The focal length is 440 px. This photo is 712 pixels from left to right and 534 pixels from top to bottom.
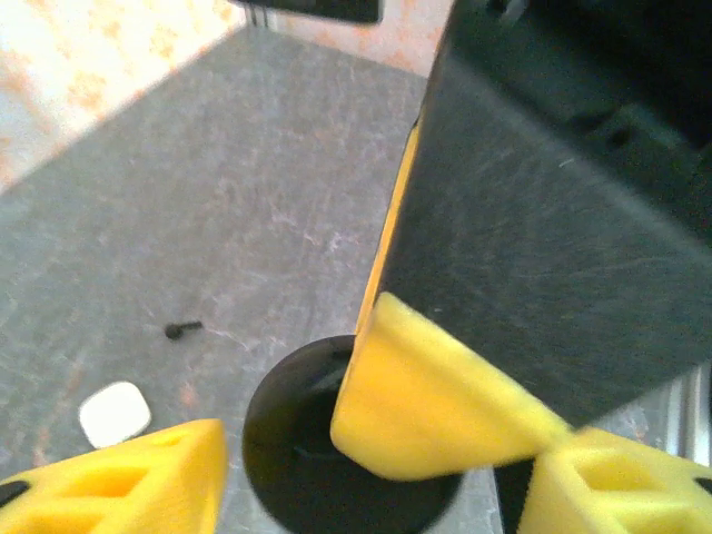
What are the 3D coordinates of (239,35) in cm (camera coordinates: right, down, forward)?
(-18.5, -38.8, 72.4)

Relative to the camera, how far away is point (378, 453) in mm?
76

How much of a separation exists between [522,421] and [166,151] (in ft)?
1.868

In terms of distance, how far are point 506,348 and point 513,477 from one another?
32mm

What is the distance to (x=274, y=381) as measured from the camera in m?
0.096

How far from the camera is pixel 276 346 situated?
392 millimetres

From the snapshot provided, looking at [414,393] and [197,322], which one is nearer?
[414,393]

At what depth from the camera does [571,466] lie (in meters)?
0.067

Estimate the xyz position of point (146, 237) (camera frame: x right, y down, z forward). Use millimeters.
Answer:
(-217, -32, 462)

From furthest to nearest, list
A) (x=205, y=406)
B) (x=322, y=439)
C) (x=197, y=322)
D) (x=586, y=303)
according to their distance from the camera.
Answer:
(x=197, y=322) > (x=205, y=406) > (x=322, y=439) > (x=586, y=303)

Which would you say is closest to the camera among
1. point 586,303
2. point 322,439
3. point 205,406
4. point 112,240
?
point 586,303

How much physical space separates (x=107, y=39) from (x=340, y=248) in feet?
1.371

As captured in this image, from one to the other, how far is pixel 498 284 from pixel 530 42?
0.111ft

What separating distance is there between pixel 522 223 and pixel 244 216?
0.453 metres

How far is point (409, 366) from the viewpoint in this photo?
6.4 centimetres

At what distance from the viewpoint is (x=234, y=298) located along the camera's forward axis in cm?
42.1

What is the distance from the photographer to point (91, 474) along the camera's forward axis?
7.0 cm

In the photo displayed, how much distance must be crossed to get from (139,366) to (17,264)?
0.613ft

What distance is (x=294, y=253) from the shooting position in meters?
0.456

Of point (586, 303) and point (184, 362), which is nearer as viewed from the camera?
point (586, 303)

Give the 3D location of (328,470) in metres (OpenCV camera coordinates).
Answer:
(-0.004, 0.041, 0.088)

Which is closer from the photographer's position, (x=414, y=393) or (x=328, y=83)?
(x=414, y=393)

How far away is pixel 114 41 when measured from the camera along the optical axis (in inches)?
22.22
